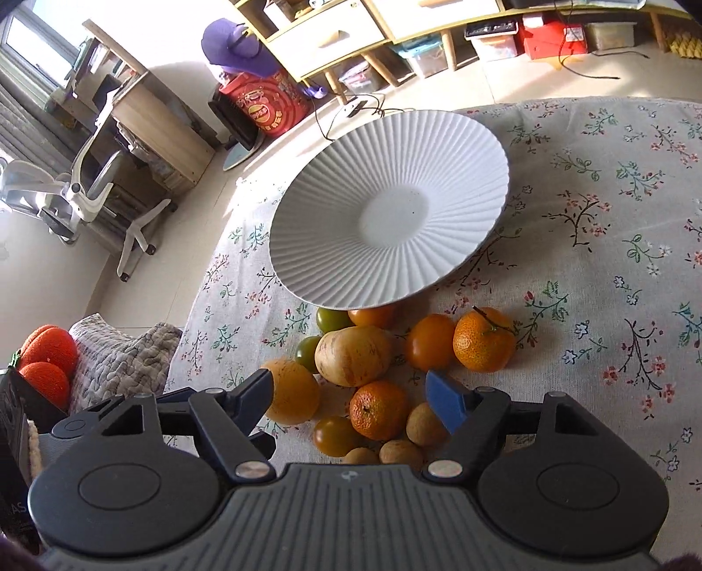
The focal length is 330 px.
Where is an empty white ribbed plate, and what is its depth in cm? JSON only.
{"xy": [390, 211], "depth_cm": 27.7}
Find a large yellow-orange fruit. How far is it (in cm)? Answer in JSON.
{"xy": [291, 390], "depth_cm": 20.6}
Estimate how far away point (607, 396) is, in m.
0.132
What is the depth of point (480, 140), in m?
0.218
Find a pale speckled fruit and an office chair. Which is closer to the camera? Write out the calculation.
Pale speckled fruit: pixel (353, 356), depth ≈ 18.9 cm
Office chair: pixel (90, 192), depth ≈ 119.1 cm
Compare the depths: 18.9 < 119.1
Answer: pale speckled fruit
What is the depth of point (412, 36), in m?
0.769
